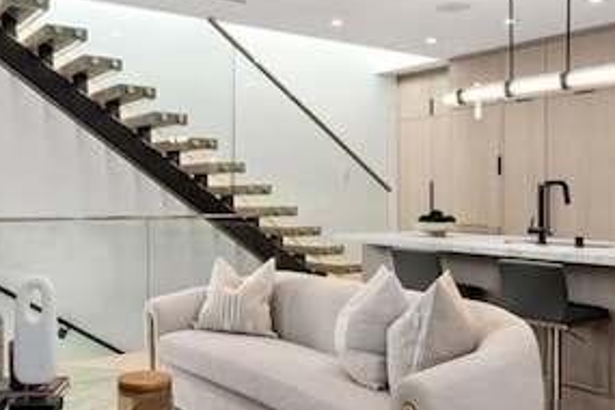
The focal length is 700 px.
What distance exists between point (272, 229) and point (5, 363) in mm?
3455

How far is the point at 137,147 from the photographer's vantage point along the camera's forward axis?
6068 mm

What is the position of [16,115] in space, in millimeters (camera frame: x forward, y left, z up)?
(5729, 2438, 749)

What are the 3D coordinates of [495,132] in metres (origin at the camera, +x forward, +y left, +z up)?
(7.22, -1.87, 0.73)

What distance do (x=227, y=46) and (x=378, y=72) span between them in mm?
2515

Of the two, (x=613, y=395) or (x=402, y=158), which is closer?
(x=613, y=395)

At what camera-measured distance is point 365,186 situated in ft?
24.9

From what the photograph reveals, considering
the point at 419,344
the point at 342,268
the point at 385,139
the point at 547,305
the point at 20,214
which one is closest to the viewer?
the point at 419,344

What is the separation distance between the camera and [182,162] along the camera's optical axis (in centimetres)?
630

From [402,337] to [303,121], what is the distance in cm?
434

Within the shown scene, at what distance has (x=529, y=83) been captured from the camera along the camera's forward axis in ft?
14.1

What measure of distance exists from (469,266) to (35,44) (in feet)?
12.3

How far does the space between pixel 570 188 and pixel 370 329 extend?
4.07 meters

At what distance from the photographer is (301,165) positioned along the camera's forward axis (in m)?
6.89

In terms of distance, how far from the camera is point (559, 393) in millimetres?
3826

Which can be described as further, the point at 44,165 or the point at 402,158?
the point at 402,158

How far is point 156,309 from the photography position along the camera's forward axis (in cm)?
431

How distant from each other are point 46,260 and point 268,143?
7.69ft

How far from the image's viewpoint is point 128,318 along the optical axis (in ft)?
18.1

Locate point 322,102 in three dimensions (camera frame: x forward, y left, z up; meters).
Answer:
(7.41, -0.15, 1.08)

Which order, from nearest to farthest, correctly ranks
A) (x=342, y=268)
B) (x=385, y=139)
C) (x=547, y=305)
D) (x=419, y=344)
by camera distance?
(x=419, y=344)
(x=547, y=305)
(x=342, y=268)
(x=385, y=139)

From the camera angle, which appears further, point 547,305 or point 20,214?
point 20,214

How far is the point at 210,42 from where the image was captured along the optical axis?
627 cm
